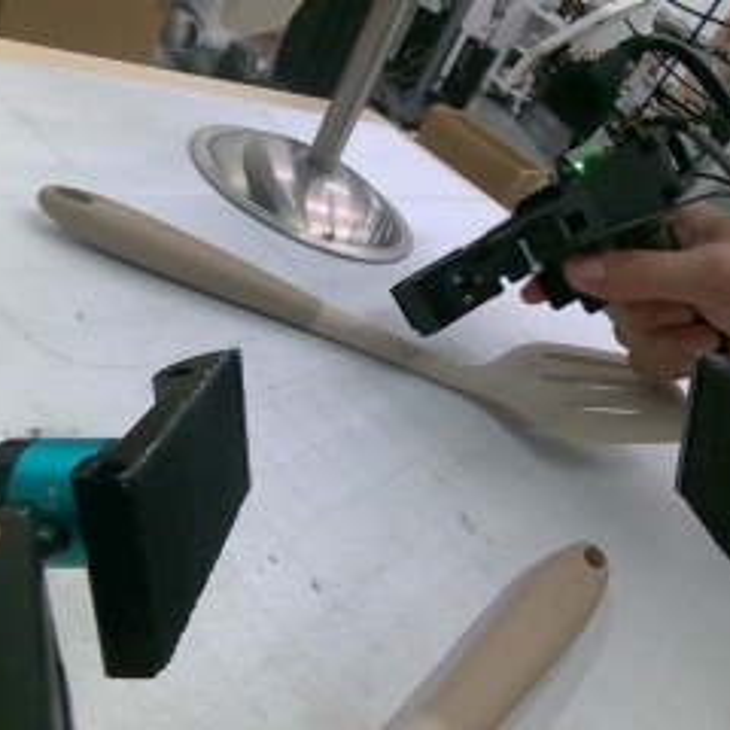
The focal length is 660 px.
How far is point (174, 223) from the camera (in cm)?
30.8
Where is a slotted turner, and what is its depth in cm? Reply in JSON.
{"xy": [573, 390], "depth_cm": 31.6}
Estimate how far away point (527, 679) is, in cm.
18.4
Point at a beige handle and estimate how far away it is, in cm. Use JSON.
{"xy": [555, 594], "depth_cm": 21.4}
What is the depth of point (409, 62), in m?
3.437
